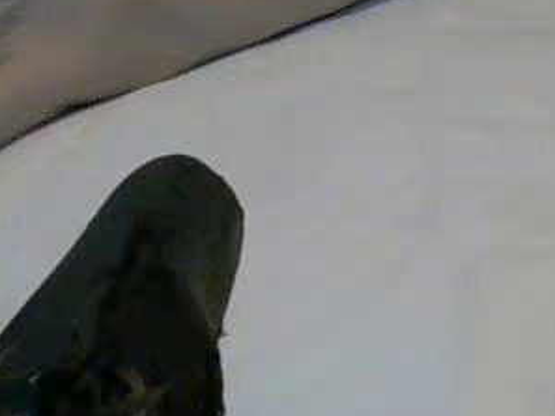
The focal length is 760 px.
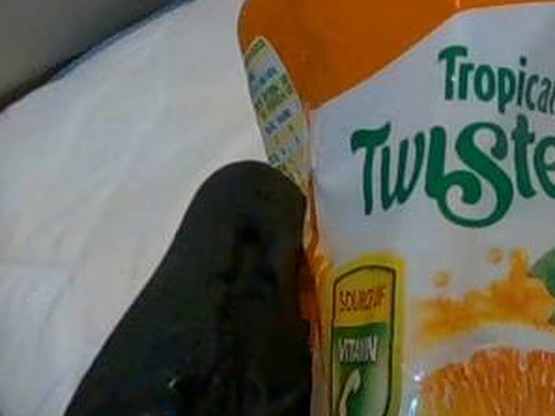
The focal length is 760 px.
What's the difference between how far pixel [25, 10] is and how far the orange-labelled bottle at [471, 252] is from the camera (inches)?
12.3
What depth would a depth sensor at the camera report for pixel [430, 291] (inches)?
2.7
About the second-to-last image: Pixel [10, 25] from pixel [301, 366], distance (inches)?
10.9
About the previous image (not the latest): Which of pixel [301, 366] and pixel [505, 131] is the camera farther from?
pixel [505, 131]
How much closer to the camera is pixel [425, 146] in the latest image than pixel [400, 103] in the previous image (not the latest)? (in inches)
15.6
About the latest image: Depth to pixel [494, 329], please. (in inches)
2.6
